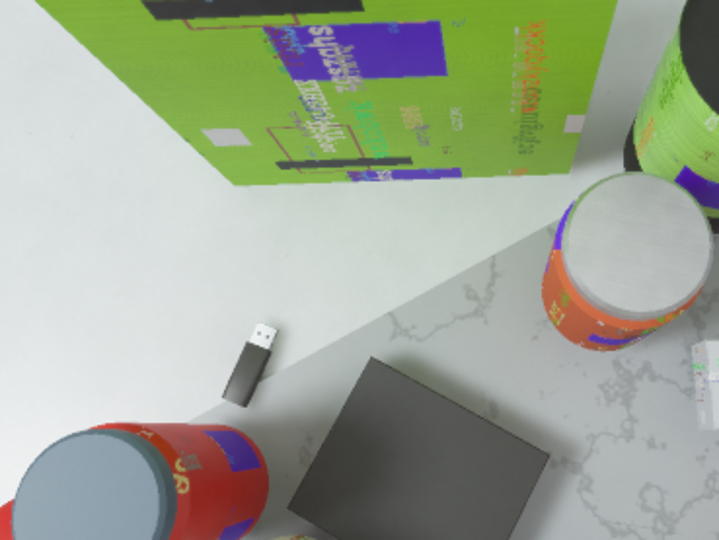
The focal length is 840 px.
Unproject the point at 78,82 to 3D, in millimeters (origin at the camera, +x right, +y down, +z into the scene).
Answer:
(-172, -116, 536)

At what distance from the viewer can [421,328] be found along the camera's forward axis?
0.471 metres

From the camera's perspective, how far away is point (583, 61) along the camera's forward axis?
0.325 m

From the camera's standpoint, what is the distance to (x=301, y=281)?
19.28 inches

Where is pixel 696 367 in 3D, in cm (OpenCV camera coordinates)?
(17.9, 5.2, 43.5)

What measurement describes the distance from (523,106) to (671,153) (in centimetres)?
7.4

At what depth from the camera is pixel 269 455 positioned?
0.472m

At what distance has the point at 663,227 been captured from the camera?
33.2 centimetres

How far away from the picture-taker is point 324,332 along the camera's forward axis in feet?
1.581

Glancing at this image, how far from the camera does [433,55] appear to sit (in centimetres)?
32.4

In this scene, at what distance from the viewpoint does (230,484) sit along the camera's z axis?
0.400 metres
